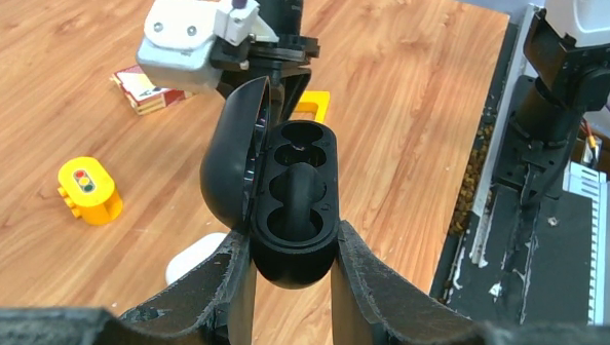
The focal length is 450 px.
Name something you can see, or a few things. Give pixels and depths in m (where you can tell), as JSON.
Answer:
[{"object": "black charging case", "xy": [298, 187], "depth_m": 0.120}, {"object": "card box", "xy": [150, 88]}]

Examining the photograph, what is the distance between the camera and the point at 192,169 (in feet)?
1.511

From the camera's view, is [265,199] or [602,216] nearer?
[265,199]

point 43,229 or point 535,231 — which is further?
point 535,231

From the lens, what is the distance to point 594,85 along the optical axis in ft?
1.390

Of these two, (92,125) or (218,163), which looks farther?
(92,125)

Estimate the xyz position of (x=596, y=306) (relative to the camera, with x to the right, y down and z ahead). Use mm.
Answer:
(259, 119, 393)

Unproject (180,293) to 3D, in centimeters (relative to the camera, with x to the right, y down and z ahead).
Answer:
(-2.4, 2.3, 8.4)

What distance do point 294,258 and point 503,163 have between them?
44.2cm

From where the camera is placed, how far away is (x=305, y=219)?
117 mm

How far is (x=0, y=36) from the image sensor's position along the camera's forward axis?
1.892 ft

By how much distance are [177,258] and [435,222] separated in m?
0.249

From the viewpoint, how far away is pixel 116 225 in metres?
0.412

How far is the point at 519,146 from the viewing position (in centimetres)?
50.5

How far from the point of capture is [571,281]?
0.406 m

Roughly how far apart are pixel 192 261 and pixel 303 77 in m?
0.179

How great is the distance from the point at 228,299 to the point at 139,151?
423 mm

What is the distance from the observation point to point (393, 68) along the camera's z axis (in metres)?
0.594
